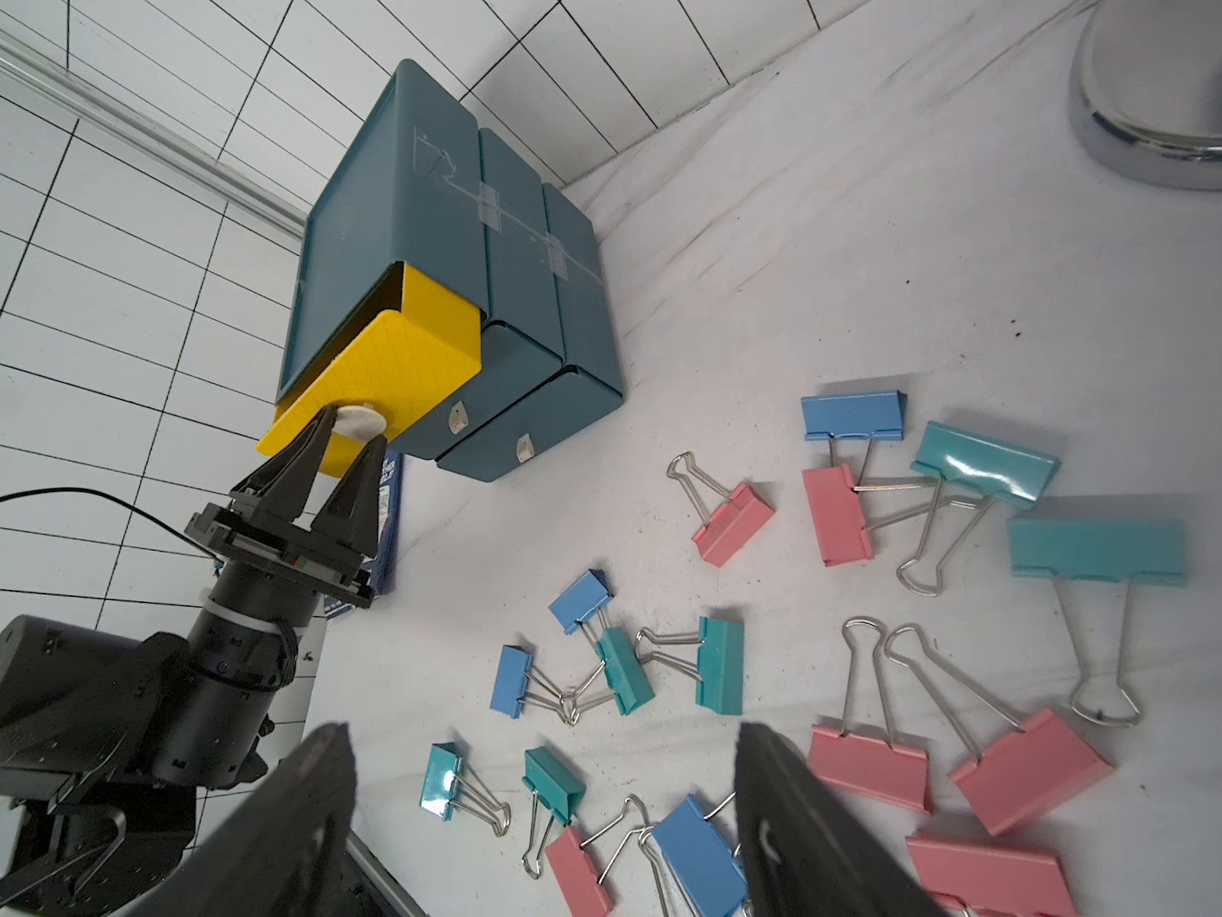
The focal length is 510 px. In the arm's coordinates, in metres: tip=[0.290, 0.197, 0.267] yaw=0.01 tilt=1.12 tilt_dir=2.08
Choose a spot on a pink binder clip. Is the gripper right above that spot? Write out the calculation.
Pink binder clip: pixel (1016, 778)
Going straight down, the gripper lands at: (897, 739)
Offset right in the image ≈ 0.042 m
Offset up in the image ≈ -0.013 m
Image right, in the arm's axes = (cos(yaw), sin(yaw)) = (cos(0.01), sin(0.01)) = (1.000, 0.010)
Image up, in the arm's axes = (-sin(yaw), cos(yaw)) = (-0.010, 1.000)
Move = offset right × image right + offset up × image up = 0.042 × (1.000, 0.010) + (-0.013) × (-0.010, 1.000) = (0.042, -0.013) m
Target = tip + move = (0.290, 0.197) + (0.042, -0.013) = (0.332, 0.184) m
Distance to move = √(0.042² + (-0.013)²) = 0.044 m
Lined up (within 0.02 m)? 0.044 ≥ 0.02, so no
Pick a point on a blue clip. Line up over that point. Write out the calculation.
Blue clip: pixel (584, 597)
Going straight down, the gripper lands at: (897, 739)
Offset right in the image ≈ -0.189 m
Offset up in the image ≈ 0.090 m
Image right, in the arm's axes = (cos(yaw), sin(yaw)) = (cos(0.01), sin(0.01)) = (1.000, 0.010)
Image up, in the arm's axes = (-sin(yaw), cos(yaw)) = (-0.010, 1.000)
Move = offset right × image right + offset up × image up = -0.189 × (1.000, 0.010) + 0.090 × (-0.010, 1.000) = (-0.190, 0.088) m
Target = tip + move = (0.290, 0.197) + (-0.190, 0.088) = (0.100, 0.285) m
Distance to move = √((-0.190)² + 0.088²) = 0.209 m
Lined up before the move (within 0.02 m)? 0.209 ≥ 0.02, so no
